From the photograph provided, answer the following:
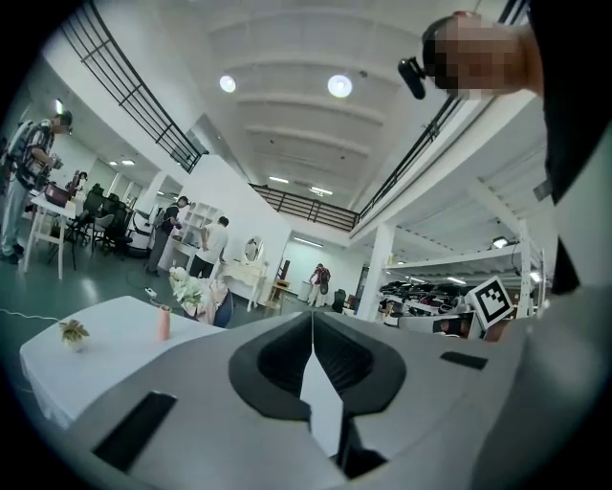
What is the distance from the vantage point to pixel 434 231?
2.45 meters

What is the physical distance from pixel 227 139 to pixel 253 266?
533.0 cm

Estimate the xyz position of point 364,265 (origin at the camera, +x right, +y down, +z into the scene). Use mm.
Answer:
(2331, 904, 5761)

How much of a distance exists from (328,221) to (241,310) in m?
3.84

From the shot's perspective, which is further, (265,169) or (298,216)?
(265,169)

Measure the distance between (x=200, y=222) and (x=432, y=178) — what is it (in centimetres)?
451.3

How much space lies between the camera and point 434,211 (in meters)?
1.95

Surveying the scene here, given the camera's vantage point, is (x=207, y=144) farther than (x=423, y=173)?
Yes

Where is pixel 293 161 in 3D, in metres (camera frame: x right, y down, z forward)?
(-0.799, -4.201, 6.727)

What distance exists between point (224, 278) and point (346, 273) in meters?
4.36

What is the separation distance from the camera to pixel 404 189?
5.979 ft

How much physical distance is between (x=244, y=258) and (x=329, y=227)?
9.756 feet

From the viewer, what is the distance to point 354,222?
199.27 inches

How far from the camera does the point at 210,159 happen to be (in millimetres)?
3586

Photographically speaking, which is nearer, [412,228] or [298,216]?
[412,228]

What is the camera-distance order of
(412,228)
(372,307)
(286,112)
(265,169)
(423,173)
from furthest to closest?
1. (265,169)
2. (286,112)
3. (412,228)
4. (372,307)
5. (423,173)

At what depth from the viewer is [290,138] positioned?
536.6cm

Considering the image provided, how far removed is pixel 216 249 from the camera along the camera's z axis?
2.42 metres

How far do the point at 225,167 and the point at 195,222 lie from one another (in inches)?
69.21

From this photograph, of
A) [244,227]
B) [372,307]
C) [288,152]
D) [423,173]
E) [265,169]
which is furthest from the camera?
[265,169]

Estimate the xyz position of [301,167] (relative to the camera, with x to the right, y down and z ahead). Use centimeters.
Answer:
(-37.5, -399.7, 707.3)

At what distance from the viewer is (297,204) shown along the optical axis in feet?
16.97

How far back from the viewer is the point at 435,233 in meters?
2.50
